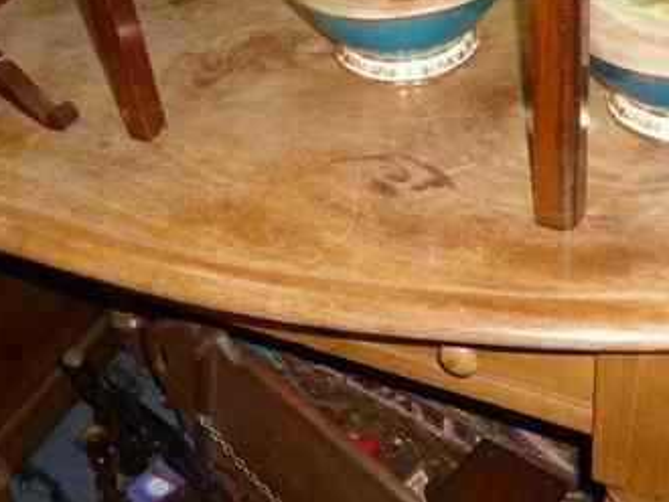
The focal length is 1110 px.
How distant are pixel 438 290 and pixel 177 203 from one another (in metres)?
0.22

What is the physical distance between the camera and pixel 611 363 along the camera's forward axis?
74 centimetres

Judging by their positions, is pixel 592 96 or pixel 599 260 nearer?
pixel 599 260

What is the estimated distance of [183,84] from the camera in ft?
3.13

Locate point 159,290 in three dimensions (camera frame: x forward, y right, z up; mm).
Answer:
(786, -125, -28)

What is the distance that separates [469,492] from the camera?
4.01 ft

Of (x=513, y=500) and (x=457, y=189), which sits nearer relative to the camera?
(x=457, y=189)

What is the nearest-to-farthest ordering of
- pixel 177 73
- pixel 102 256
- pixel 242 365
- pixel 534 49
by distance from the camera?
pixel 534 49, pixel 102 256, pixel 177 73, pixel 242 365

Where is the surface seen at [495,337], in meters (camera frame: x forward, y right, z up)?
(0.70, 0.10, -0.05)

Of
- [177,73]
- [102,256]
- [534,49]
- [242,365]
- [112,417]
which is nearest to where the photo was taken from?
[534,49]

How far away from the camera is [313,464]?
1.15 meters

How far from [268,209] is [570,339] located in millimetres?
246

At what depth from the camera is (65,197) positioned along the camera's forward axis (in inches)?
33.6

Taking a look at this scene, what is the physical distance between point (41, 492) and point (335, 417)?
57 centimetres

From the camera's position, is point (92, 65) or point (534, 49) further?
point (92, 65)

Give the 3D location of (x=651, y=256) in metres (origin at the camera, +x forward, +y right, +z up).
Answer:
(0.72, 0.21, 0.00)

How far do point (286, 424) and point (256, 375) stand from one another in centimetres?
6

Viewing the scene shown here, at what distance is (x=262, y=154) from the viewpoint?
864 millimetres

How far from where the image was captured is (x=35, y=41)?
1.04 m

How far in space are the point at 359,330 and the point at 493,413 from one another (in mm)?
671

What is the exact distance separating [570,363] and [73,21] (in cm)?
59

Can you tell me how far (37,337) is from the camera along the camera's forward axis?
1641mm

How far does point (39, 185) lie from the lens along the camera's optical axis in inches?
34.2
